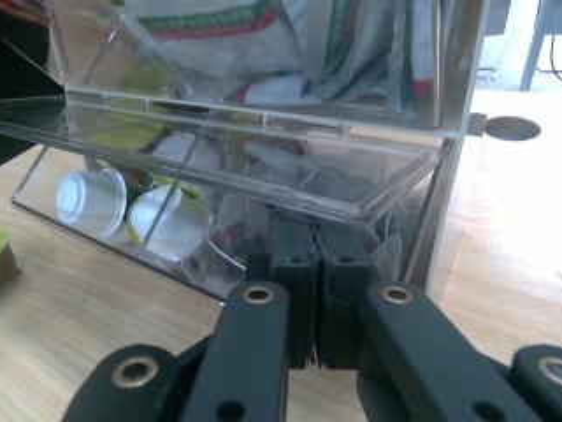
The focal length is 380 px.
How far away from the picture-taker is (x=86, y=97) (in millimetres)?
257

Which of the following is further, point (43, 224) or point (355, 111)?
point (43, 224)

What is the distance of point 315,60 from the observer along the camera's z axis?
14.7 cm

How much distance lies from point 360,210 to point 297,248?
19 millimetres

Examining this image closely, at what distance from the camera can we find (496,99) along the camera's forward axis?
420mm

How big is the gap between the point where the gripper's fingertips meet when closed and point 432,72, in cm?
7.4

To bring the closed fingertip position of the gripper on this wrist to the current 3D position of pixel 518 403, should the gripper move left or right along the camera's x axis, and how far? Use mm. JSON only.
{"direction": "right", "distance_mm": 23}

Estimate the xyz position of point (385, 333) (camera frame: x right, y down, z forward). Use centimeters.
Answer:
(1.7, 2.0, 6.2)

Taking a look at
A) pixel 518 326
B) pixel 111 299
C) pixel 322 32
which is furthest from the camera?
pixel 111 299

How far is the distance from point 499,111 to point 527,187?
131 mm

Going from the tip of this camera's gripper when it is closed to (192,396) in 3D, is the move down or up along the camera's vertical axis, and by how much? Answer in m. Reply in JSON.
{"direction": "down", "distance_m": 0.017}

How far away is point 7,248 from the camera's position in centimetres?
29.3

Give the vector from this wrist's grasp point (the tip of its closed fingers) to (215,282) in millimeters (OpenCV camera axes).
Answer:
(-38, 28, 73)

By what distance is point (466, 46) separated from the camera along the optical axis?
0.415 feet

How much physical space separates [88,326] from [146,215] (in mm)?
98

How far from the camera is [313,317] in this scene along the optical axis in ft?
0.274

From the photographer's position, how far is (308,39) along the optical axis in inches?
5.42

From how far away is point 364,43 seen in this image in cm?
14.1

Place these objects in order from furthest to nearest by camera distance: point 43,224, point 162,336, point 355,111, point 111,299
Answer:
point 43,224 > point 111,299 > point 162,336 > point 355,111

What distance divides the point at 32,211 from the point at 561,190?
14.91 inches

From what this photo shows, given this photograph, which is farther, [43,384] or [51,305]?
[51,305]

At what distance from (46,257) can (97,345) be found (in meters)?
0.122

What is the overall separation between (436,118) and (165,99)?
14.8 centimetres

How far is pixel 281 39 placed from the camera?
0.145 m

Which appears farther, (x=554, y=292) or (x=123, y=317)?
(x=123, y=317)

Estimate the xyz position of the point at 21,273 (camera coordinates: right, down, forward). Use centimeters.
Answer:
(-21.8, 5.2, 31.3)

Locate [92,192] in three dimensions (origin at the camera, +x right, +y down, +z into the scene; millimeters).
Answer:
(-130, -13, 258)
